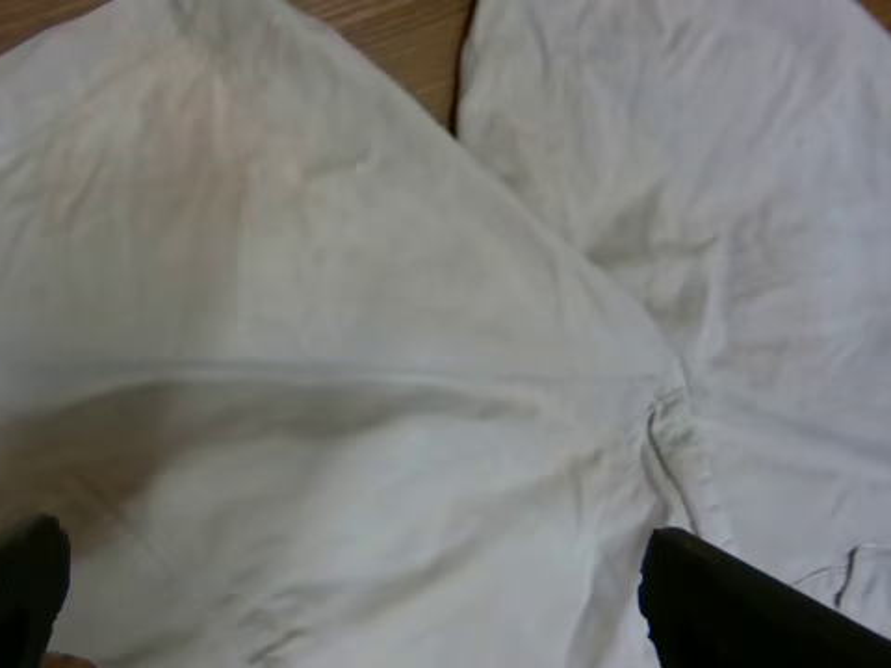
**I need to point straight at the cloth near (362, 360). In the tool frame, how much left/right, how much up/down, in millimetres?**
right by 3, down by 70

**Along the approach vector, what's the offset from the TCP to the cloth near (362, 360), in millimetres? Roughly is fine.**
191

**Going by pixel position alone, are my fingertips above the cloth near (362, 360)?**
no

